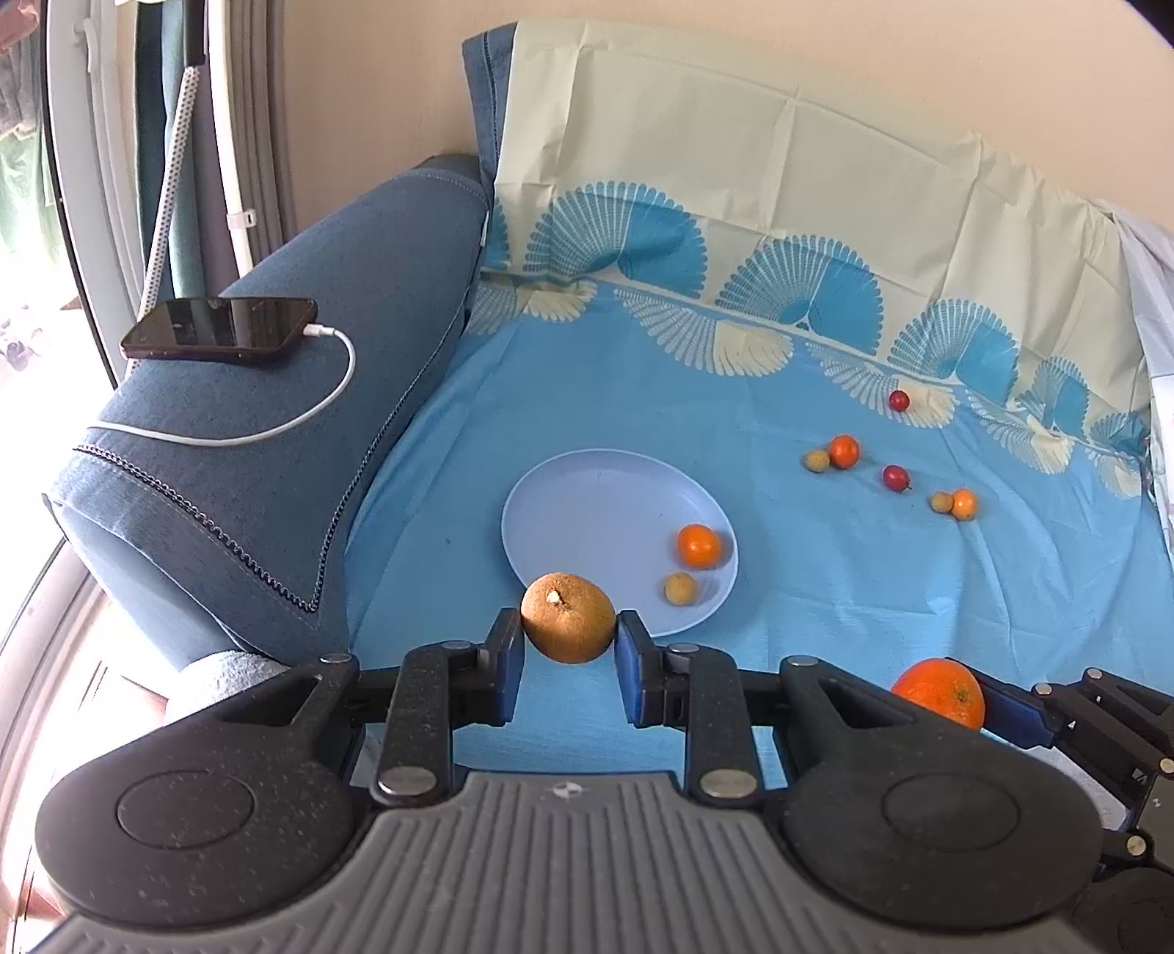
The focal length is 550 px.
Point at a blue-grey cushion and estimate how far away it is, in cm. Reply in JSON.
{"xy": [234, 538], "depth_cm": 27.0}
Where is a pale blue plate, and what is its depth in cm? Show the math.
Location: (601, 518)
Opposite edges: (512, 490), (733, 579)
Size in the image = √((733 − 512)² + (579 − 490)²) = 238 px
Real size ≈ 19.8 cm
Distance from the camera = focal length × real size ÷ size in the image = 550 × 19.8 ÷ 238 = 45.8 cm
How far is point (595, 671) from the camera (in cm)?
37.7
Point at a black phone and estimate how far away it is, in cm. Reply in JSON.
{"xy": [197, 329], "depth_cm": 32.4}
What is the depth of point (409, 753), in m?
0.067
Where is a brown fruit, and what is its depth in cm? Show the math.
Location: (569, 617)
Opposite edges: (548, 657), (586, 580)
Size in the image = √((586 − 548)² + (657 − 580)²) = 86 px
Real size ≈ 2.2 cm
Distance from the camera = focal length × real size ÷ size in the image = 550 × 2.2 ÷ 86 = 14.1 cm
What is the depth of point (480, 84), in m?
0.618
